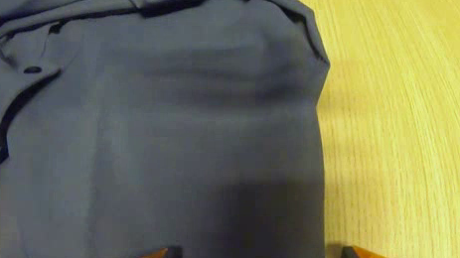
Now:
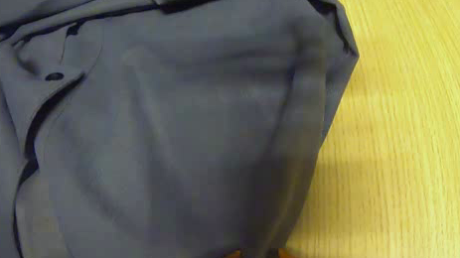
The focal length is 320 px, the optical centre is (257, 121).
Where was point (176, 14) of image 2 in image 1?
[154, 18]
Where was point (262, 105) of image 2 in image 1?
[231, 106]
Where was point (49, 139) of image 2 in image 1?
[21, 129]
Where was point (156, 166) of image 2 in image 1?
[121, 157]
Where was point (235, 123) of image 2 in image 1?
[200, 120]
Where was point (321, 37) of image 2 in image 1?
[291, 44]
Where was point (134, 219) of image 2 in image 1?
[97, 208]
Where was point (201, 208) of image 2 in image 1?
[161, 200]
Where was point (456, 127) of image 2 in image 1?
[417, 133]
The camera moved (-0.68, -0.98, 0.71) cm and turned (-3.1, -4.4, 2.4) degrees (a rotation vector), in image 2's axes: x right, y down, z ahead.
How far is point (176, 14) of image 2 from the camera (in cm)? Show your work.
Match in image 1: (154, 18)
Lens distortion: too large to triangulate
Depth ≈ 24.2 cm
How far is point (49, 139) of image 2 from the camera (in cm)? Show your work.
Match in image 1: (21, 129)
Lens distortion: too large to triangulate
Depth ≈ 16.3 cm
